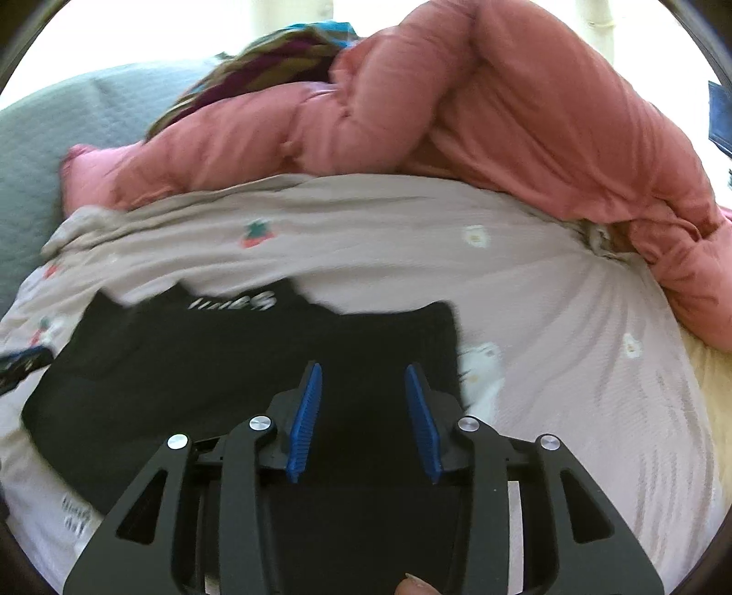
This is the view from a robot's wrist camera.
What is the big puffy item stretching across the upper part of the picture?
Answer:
It is a bunched-up comforter or quilt.
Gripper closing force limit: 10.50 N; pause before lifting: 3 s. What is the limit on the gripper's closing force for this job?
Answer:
The gripper's closing force is limited to 10.50 N.
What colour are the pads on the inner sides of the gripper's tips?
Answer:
Bright blue
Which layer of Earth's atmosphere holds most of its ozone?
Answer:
Most of the ozone is in the stratosphere.
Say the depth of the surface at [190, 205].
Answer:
16.3 in
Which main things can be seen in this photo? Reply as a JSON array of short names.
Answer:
["gripper fingers", "dark cloth", "patterned sheet", "bunched-up comforter", "striped fabric", "fingertip"]
